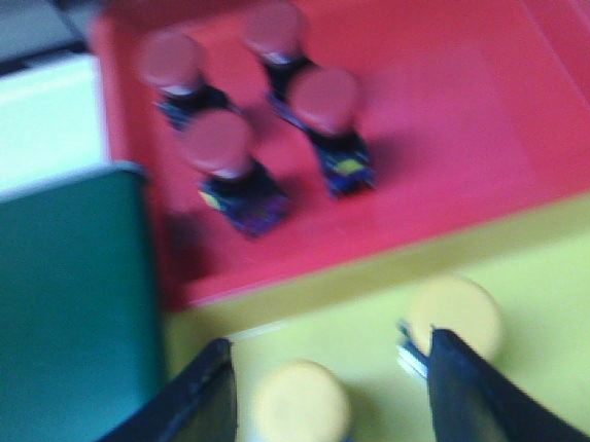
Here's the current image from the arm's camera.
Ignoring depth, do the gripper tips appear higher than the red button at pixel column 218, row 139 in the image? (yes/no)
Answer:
no
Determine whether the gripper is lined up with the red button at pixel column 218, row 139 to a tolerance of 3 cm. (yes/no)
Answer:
no
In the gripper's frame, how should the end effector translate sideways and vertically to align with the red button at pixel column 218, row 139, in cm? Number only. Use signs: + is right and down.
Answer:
-5.9, -2.6
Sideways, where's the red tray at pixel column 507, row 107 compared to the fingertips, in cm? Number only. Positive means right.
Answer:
+11.5
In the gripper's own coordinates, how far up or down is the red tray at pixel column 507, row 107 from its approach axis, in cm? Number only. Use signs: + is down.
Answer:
-3.2
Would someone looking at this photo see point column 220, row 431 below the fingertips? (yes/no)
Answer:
yes
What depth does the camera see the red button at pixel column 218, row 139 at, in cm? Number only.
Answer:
25.9
